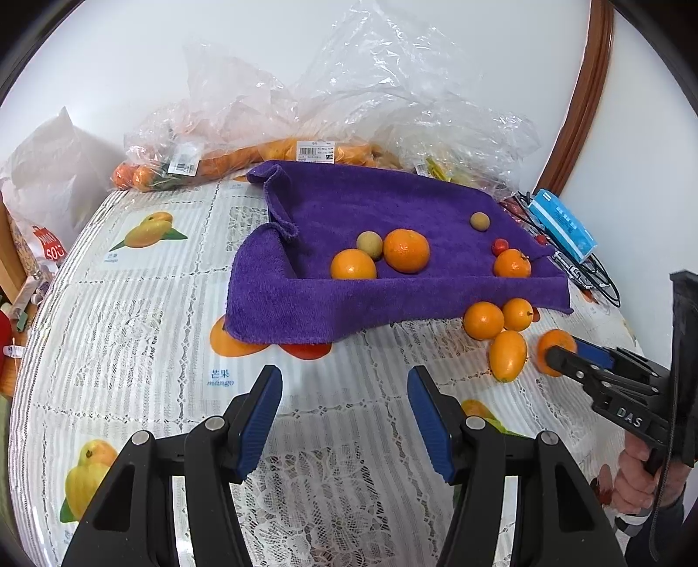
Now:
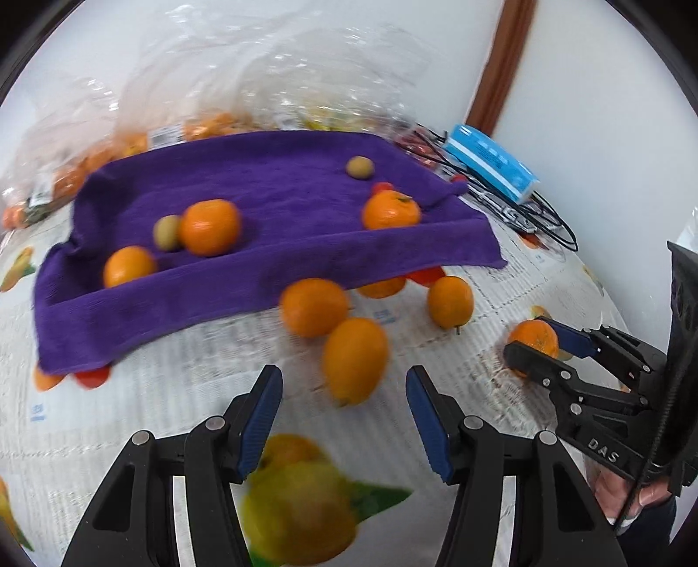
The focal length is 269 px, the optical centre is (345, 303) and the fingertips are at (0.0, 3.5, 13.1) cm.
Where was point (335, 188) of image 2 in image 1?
[465, 235]
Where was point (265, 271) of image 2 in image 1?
[463, 294]
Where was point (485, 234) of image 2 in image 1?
[564, 289]
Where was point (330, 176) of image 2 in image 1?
[458, 224]
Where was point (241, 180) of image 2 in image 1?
[395, 212]
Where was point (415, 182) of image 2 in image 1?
[519, 241]
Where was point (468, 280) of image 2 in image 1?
[550, 319]
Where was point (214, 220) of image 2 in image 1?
[416, 247]
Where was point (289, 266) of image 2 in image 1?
[473, 293]
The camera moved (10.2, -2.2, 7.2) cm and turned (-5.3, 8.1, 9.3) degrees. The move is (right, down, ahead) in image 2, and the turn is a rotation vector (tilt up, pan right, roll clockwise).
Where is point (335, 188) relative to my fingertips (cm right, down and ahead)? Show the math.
Same point in image 1: (465, 235)
Lens distortion: too large to triangulate
Estimated depth ≈ 24.9 cm
Right of the camera ≈ -1.0 cm
Down from the camera ≈ -11.4 cm
Offset = (right, down, depth) - fingertips = (-1.0, -11.4, 24.9) - (0.0, 3.5, 13.1) = (-1.0, -14.9, 11.8) cm
If I closed now, would that point be between the fingertips? no
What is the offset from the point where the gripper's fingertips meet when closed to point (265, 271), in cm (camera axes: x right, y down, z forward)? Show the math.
Same point in image 1: (463, 294)
Lens distortion: too large to triangulate
Estimated depth ≈ 13.4 cm
Right of the camera = (x - centre x) × depth / focal length = (265 - 345) × 13.4 / 269 = -4.0 cm
Down from the camera = (y - centre y) × depth / focal length = (271 - 303) × 13.4 / 269 = -1.6 cm
Offset = (right, down, depth) - fingertips = (-4.0, -1.6, 13.4) - (0.0, 3.5, 13.1) = (-4.0, -5.1, 0.3) cm
If I closed now, would that point be between the fingertips? no
